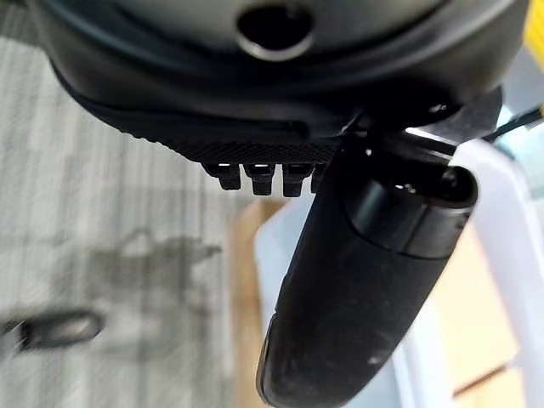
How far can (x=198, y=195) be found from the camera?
626 millimetres

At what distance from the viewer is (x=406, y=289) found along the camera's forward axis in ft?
0.205

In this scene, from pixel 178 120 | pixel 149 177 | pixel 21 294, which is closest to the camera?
pixel 178 120

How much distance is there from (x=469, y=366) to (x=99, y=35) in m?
0.468

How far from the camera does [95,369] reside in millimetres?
474

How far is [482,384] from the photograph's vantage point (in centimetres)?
35.8

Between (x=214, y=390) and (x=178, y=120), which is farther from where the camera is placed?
(x=214, y=390)

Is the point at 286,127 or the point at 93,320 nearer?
the point at 286,127

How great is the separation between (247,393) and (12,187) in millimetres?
586

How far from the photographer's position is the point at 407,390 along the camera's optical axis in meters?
0.189

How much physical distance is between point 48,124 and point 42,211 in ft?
0.580

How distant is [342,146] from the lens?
0.062 meters

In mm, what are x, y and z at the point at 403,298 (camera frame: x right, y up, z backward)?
(30, -20, -64)

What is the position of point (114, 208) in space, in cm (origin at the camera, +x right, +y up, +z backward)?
(-35.1, 1.5, -53.8)

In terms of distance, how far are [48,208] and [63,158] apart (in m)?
0.104

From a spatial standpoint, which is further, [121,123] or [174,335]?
[174,335]

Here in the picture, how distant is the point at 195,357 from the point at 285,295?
57.4cm

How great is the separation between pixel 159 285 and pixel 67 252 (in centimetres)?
17.5

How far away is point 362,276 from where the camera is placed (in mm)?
62

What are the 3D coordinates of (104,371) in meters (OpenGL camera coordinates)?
(-0.331, -0.289, -0.479)

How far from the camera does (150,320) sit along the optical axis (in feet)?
1.726

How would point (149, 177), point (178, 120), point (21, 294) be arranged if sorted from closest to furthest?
point (178, 120) < point (21, 294) < point (149, 177)

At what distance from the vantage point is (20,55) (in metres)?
0.509
